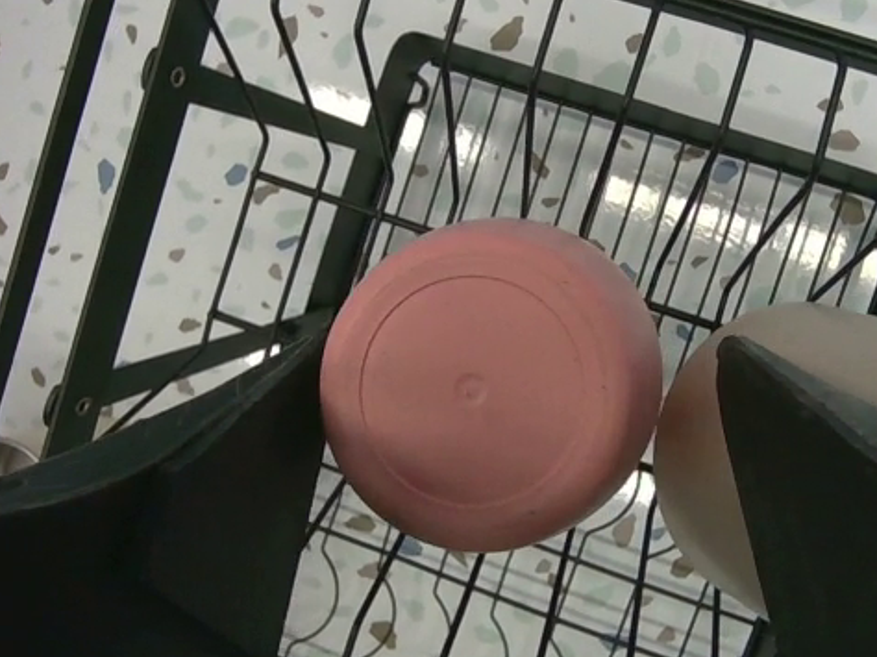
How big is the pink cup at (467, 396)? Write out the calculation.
True size: about 5.8 cm
Opposite edges: (340, 465), (643, 302)
Apparent size = sqrt((643 - 340)^2 + (465 - 302)^2) = 344 px
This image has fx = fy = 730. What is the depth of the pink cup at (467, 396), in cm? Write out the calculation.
Depth = focal length * true size / apparent size = 730 * 5.8 / 344 = 12.3 cm
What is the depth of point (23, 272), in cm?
16.4
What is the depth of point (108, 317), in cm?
19.9
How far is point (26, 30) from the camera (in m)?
0.464
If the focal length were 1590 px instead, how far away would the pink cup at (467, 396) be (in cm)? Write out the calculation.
Depth = focal length * true size / apparent size = 1590 * 5.8 / 344 = 26.8 cm
